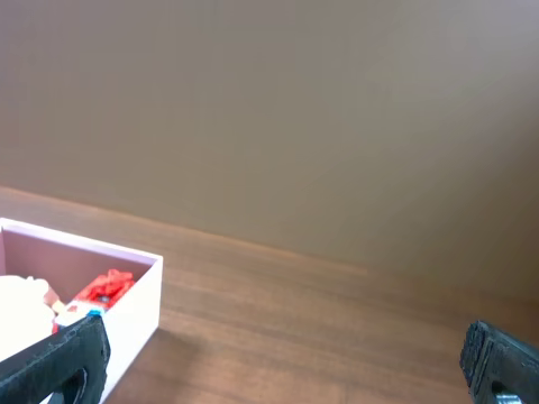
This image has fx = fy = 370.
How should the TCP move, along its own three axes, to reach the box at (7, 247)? left by 0.319 m, then down by 0.143 m, then forward by 0.269 m
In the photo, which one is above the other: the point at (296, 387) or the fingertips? the fingertips
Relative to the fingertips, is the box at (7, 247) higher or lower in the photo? higher
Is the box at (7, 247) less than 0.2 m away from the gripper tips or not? nope
